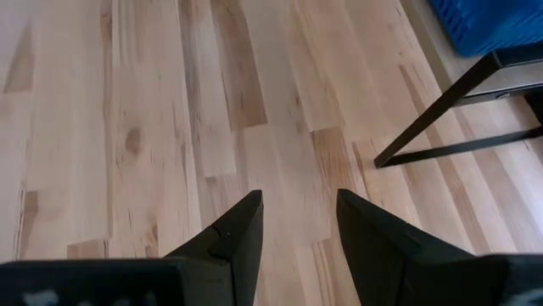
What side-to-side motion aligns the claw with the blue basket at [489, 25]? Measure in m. right 0.108 meters
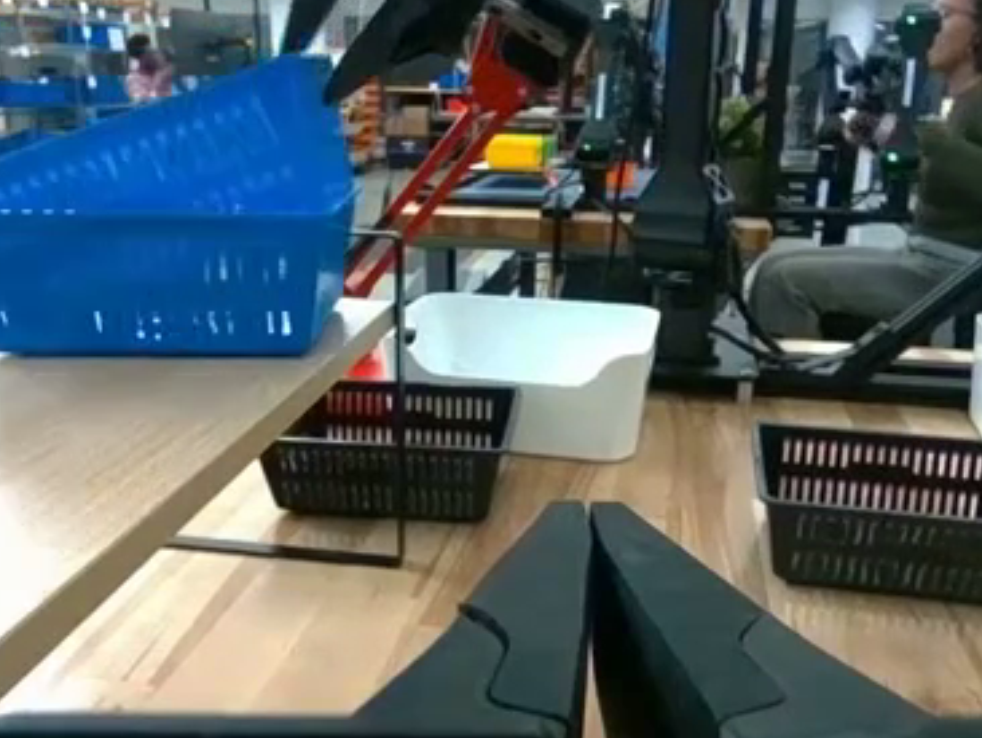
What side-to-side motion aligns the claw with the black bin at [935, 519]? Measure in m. right 0.193 meters
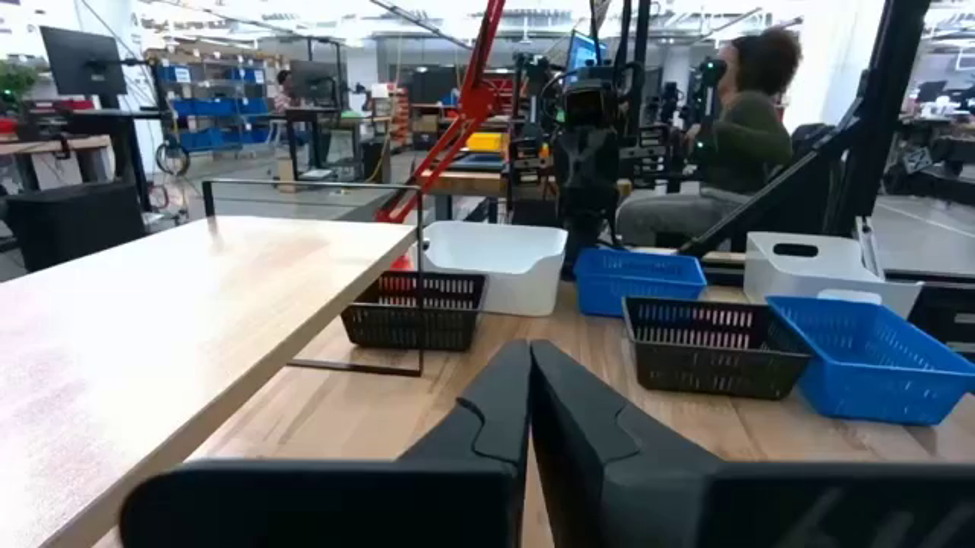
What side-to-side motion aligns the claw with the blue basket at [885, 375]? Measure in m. right 0.304 meters
